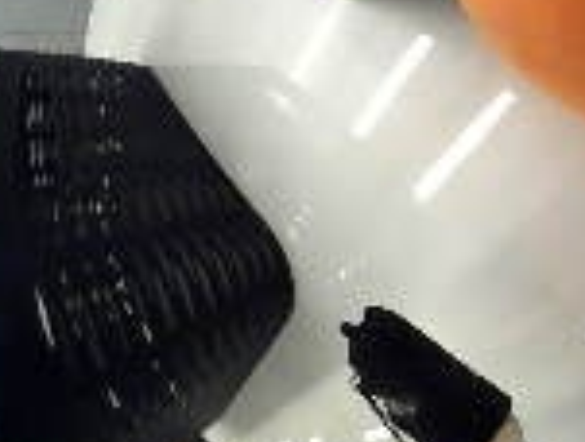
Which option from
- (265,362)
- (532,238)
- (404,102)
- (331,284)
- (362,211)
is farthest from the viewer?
(265,362)

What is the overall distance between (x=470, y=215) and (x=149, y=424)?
149 millimetres

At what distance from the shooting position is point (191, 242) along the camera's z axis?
121 mm

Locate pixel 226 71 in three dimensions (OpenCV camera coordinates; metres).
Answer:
(-0.039, -0.080, 0.151)

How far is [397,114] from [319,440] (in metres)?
0.208

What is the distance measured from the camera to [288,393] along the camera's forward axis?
0.182 meters

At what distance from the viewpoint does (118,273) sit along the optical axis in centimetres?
9.6

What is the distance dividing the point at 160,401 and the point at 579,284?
150mm

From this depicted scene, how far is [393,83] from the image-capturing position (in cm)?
8.8

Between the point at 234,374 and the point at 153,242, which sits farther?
the point at 234,374

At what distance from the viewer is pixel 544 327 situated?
0.068 metres

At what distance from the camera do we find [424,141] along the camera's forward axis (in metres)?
0.085

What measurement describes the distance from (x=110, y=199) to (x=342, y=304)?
108 millimetres

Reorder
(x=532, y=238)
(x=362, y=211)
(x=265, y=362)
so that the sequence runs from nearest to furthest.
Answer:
(x=532, y=238)
(x=362, y=211)
(x=265, y=362)

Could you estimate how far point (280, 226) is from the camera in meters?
0.144

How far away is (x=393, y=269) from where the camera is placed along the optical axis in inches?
4.12

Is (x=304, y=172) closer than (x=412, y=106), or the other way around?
(x=412, y=106)

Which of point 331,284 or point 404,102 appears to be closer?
point 404,102

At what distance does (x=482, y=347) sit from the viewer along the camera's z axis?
0.085m

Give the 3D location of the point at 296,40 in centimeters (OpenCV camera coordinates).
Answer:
(-0.2, -7.6, 11.4)

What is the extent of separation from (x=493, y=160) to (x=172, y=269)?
115mm

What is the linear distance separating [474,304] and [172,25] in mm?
257

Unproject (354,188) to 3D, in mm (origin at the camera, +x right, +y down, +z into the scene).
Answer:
(23, -13, 109)
